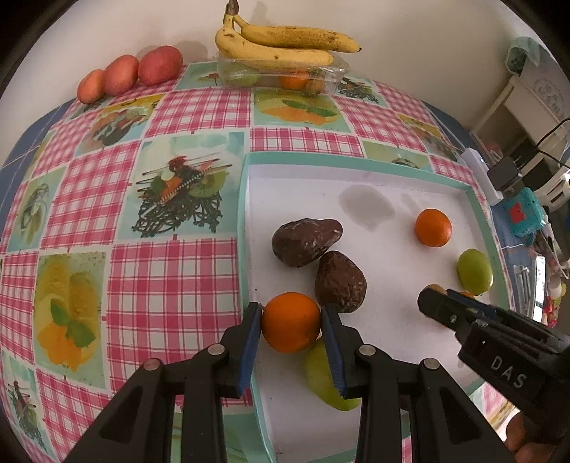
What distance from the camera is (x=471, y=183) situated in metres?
0.253

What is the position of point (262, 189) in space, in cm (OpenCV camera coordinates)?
(-2.1, -5.1, 17.6)

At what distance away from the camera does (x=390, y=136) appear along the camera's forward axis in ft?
0.785

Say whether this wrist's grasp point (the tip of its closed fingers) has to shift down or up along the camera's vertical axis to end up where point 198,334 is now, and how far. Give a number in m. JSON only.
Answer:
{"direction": "down", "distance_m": 0.022}

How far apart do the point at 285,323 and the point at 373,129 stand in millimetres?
260

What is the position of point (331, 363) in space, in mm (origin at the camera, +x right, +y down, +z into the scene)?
(18, 49, 85)

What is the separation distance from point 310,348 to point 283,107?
0.835 ft

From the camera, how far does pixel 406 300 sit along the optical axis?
163 millimetres

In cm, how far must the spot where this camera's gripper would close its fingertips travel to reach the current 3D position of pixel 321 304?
2.2

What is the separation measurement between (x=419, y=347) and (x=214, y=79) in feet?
1.387

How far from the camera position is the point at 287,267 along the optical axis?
15.5cm

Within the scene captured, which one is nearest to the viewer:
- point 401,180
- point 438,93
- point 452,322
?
point 452,322

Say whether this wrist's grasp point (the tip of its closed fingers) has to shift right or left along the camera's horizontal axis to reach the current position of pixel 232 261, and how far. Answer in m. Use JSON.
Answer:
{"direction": "left", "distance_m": 0.040}

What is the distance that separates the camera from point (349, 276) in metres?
0.132

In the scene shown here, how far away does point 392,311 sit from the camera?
0.514 ft

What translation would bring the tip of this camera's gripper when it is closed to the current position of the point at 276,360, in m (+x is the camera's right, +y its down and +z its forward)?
(-0.008, 0.038, 0.000)

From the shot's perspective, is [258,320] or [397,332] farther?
[397,332]

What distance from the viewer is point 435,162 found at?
0.796 feet

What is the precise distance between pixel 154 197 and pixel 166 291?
8.5 cm

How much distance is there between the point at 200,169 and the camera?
17.7 centimetres

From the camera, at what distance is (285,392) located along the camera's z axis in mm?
124

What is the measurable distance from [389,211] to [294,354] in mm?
154

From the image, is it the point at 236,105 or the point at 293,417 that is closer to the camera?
the point at 293,417

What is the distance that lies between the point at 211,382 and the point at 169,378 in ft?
0.063

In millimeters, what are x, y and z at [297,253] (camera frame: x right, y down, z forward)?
(5, 2, 136)

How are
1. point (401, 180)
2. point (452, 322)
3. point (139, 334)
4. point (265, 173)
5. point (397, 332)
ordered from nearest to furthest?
point (452, 322) < point (139, 334) < point (397, 332) < point (265, 173) < point (401, 180)

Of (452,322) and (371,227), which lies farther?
(371,227)
